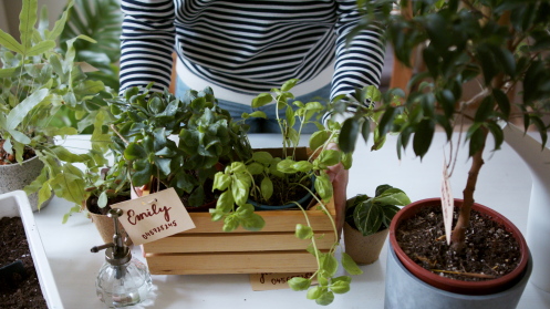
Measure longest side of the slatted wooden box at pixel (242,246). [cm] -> Around 28.8 centimetres long.
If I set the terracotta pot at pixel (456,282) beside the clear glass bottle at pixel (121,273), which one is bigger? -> The terracotta pot, by longest dimension.
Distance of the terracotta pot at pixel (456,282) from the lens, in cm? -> Roughly 86.7 centimetres from the viewpoint.
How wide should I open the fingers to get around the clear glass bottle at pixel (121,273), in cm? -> About 7.9 centimetres.
